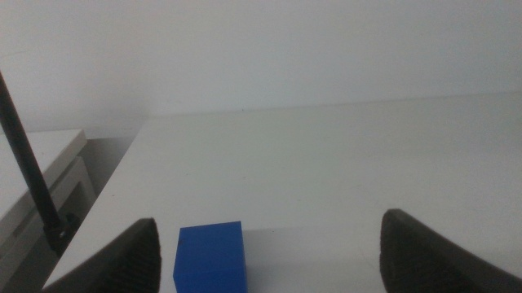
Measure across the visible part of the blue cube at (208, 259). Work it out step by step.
Actual size: about 5.1 cm
Opposite edges: (175, 261), (244, 257)
Apparent size = sqrt((244 - 175)^2 + (261 - 257)^2) = 69 px
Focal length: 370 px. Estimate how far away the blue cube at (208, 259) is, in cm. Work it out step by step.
Depth = focal length * actual size / apparent size = 370 * 5.1 / 69 = 27.3 cm
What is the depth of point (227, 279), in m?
0.27
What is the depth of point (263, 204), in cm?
41.8
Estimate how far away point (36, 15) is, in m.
0.58
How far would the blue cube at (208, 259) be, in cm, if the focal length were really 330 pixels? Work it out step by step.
Depth = focal length * actual size / apparent size = 330 * 5.1 / 69 = 24.4 cm
